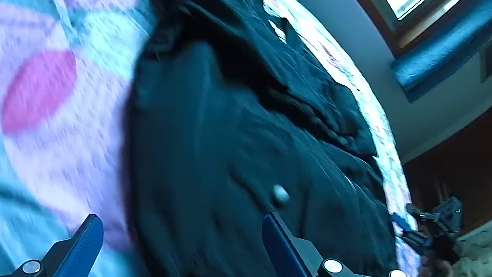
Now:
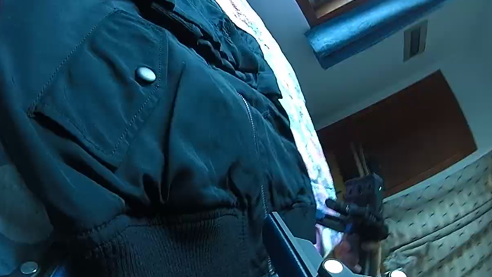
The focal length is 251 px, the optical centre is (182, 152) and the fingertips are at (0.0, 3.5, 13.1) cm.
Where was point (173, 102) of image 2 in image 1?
[303, 219]
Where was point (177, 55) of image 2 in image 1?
[304, 165]
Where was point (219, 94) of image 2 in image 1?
[336, 198]
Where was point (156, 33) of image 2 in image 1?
[284, 140]
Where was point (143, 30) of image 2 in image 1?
[273, 139]
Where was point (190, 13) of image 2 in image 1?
[301, 91]
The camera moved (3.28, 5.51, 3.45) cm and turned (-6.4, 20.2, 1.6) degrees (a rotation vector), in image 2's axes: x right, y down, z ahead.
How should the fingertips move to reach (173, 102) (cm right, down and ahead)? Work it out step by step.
Same point in image 1: (303, 219)
Lens distortion: too large to triangulate
Depth ≈ 13.8 cm
Right of the camera = (x - centre x) × depth / focal length = (173 - 182) × 13.8 / 251 = -0.5 cm
Down from the camera = (y - centre y) × depth / focal length = (102 - 152) × 13.8 / 251 = -2.7 cm
Offset = (right, down, depth) - fingertips = (-0.5, -2.7, 13.8) - (0.0, 3.5, 13.1) = (-0.5, -6.2, 0.7) cm
Would closing now pinch that exact spot? no
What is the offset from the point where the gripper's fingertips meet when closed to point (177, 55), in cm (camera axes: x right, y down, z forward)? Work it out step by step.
Same point in image 1: (304, 165)
Lens distortion: too large to triangulate
Depth ≈ 15.8 cm
Right of the camera ≈ -0.4 cm
Down from the camera ≈ -6.4 cm
Offset = (right, down, depth) - fingertips = (-0.4, -6.4, 15.8) - (0.0, 3.5, 13.1) = (-0.4, -9.9, 2.7) cm
Would closing now pinch that exact spot? no
